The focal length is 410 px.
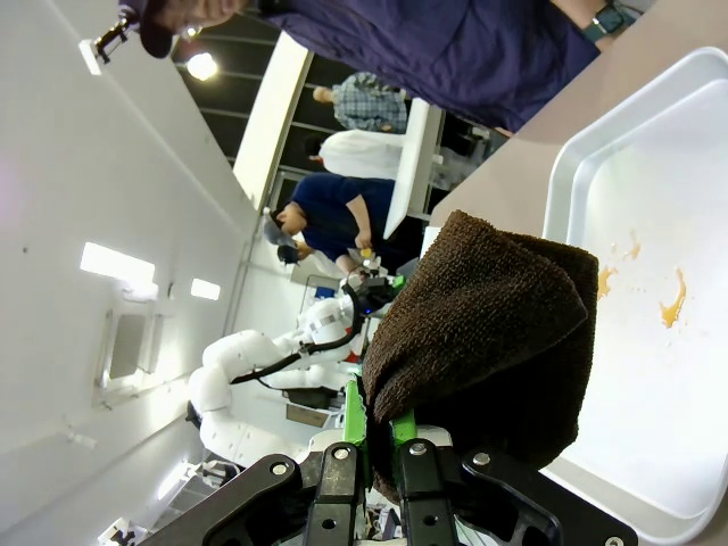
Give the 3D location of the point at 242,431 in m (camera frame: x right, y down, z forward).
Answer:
(-0.296, 0.367, 0.941)

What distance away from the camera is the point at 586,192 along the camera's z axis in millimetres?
419

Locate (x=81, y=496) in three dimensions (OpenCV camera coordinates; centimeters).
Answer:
(-204.7, 155.9, 221.3)

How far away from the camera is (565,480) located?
29.6cm

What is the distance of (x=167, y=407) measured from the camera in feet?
12.57

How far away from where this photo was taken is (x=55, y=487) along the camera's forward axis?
1.90 metres

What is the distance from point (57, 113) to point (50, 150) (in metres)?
0.19

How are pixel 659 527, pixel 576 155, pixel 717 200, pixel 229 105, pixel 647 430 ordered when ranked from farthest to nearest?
pixel 229 105
pixel 576 155
pixel 647 430
pixel 717 200
pixel 659 527

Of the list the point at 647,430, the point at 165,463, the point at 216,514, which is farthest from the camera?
the point at 165,463

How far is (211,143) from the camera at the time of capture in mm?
3577

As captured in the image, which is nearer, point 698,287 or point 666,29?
point 698,287

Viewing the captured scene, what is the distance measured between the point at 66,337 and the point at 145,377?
1.31m

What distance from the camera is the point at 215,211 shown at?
13.696 feet

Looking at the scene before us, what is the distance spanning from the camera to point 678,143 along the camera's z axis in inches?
10.57

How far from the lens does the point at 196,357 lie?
448.1cm

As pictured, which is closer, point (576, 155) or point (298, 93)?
point (576, 155)

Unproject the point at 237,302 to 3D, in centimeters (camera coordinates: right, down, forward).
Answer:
(-173.8, 28.7, 551.3)

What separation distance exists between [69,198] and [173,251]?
1555 millimetres

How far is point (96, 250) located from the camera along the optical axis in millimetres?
2208

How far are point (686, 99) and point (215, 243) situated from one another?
4607 millimetres

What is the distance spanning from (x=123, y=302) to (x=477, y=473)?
123.68 inches

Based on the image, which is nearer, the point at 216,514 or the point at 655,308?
the point at 216,514

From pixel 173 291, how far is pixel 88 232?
1.53 m
